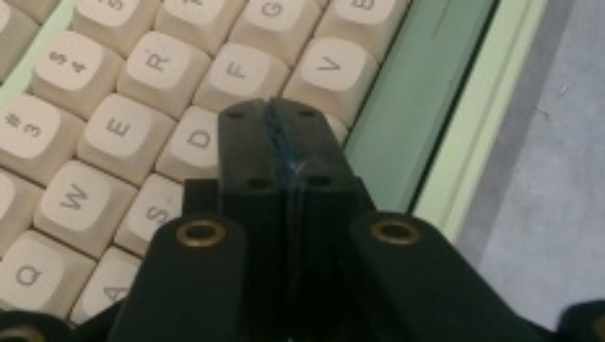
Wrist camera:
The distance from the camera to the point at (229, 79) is 0.13 metres.
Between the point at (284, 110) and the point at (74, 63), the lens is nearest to the point at (284, 110).
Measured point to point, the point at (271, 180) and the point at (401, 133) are 0.05 metres apart.
